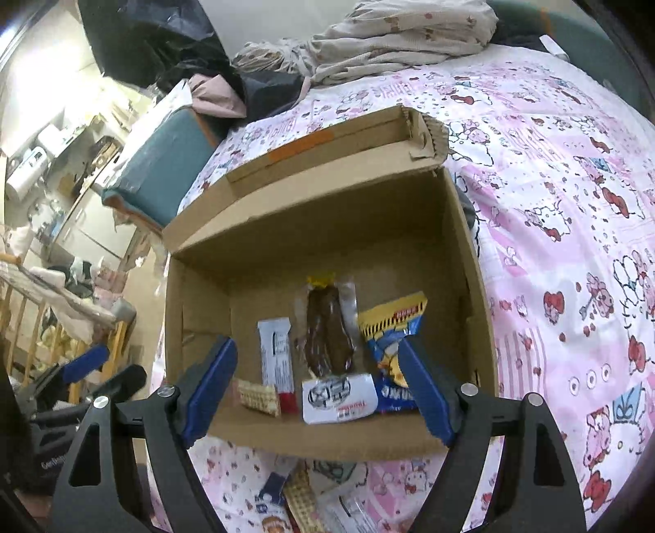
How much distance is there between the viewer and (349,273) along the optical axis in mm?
264

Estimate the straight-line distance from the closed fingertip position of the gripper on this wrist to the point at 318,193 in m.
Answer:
0.11

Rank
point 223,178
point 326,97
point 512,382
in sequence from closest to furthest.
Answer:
point 512,382
point 223,178
point 326,97

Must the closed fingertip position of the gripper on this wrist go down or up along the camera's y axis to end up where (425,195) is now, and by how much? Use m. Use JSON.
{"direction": "up", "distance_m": 0.096}

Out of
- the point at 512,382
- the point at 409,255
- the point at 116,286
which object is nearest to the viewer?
the point at 512,382

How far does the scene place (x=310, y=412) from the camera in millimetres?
214

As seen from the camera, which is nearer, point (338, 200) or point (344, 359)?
point (338, 200)

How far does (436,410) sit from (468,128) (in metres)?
0.44

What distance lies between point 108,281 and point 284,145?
7.586 ft

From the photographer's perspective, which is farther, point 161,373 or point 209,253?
point 161,373

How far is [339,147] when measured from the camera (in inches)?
12.43

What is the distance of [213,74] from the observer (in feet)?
2.33

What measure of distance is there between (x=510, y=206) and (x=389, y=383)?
24.1 cm

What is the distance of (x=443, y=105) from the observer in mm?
374

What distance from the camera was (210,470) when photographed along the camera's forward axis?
239 millimetres

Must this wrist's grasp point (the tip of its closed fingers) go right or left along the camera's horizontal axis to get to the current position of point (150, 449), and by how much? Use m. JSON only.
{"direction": "left", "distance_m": 0.047}

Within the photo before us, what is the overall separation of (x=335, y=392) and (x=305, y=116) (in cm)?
68.4

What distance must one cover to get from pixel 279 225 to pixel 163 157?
57.2cm

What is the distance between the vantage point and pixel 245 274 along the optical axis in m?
0.32

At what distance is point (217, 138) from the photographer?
79.8 cm

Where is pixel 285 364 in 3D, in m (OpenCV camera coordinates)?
(-0.035, 0.098, 0.258)

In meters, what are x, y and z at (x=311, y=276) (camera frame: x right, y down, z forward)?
(-0.006, 0.004, 0.279)

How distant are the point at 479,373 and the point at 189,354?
278 mm

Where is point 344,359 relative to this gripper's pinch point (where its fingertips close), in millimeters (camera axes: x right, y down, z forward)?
(24, 44, 94)

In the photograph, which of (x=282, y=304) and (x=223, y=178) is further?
(x=223, y=178)

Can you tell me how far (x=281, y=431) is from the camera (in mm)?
187

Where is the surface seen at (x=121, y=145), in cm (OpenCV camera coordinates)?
(-225.9, -147.0, 197.7)
